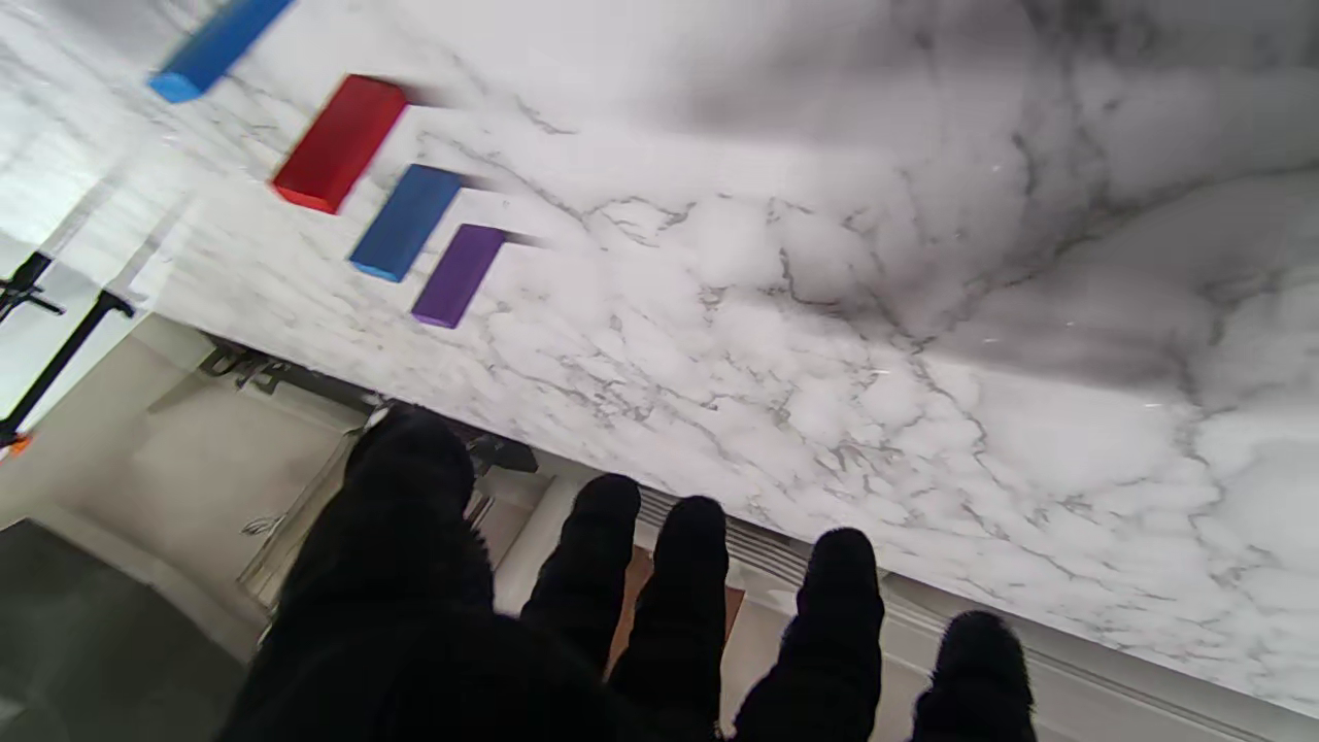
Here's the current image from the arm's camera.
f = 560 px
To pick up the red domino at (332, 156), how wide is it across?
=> 0.020 m.
